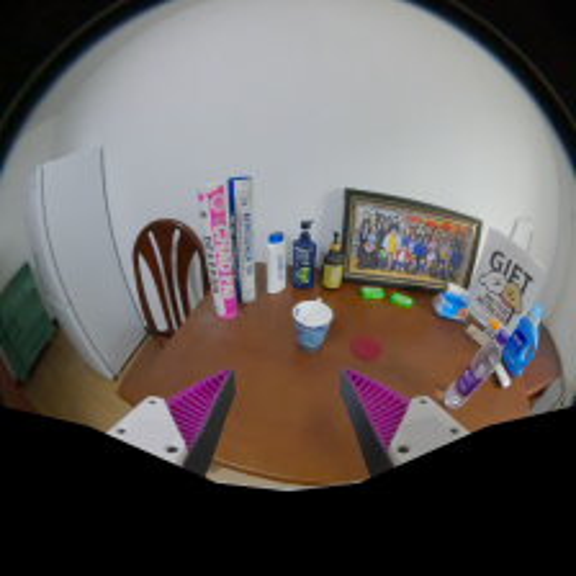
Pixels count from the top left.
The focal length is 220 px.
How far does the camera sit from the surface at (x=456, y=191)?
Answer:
Roughly 65.2 cm.
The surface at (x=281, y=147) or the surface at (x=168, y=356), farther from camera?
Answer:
The surface at (x=281, y=147).
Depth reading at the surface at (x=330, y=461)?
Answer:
Roughly 31.6 cm.
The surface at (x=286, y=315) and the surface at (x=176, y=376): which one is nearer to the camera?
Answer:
The surface at (x=176, y=376).
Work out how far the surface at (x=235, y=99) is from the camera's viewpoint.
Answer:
Roughly 60.5 cm.
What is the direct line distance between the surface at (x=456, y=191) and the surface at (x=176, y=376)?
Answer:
Roughly 114.5 cm.
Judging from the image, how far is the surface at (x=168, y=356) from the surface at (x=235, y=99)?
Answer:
Roughly 91.3 cm.
